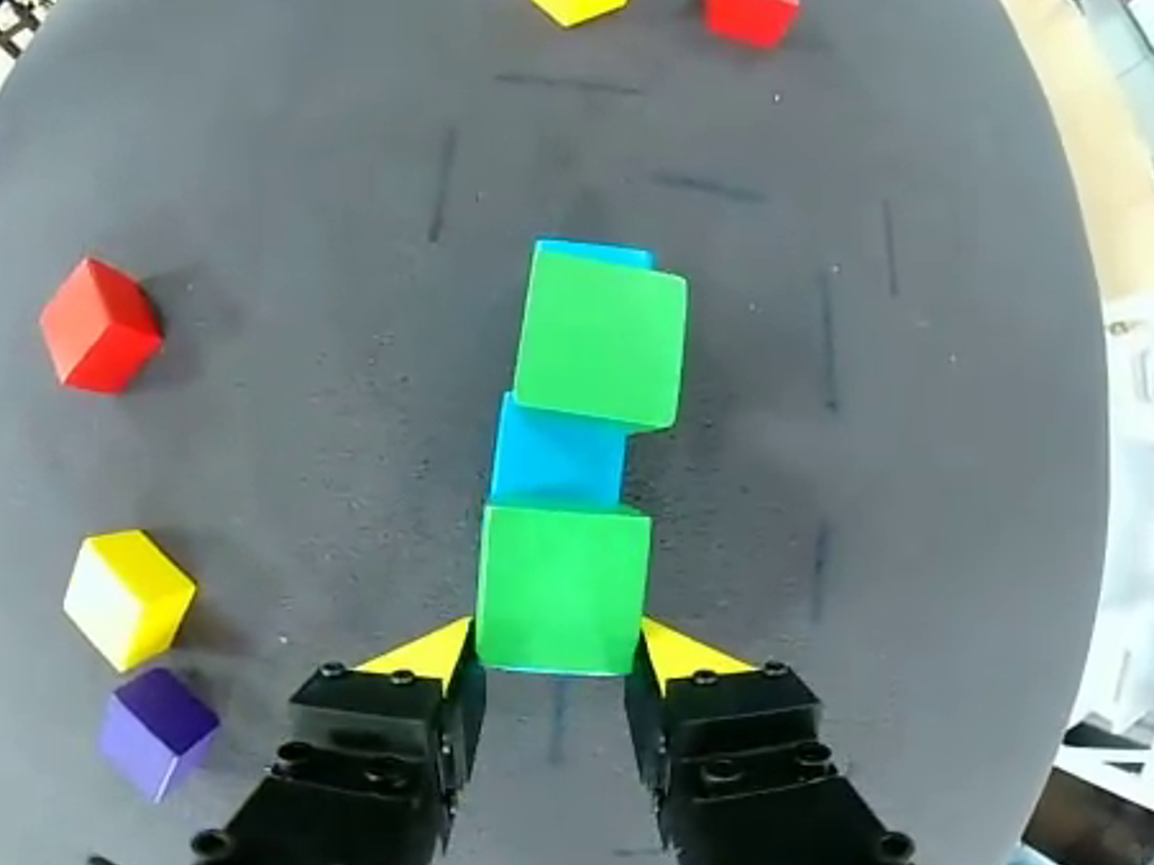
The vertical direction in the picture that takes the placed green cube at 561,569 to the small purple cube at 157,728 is down.
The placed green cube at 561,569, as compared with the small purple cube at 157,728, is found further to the right in the image.
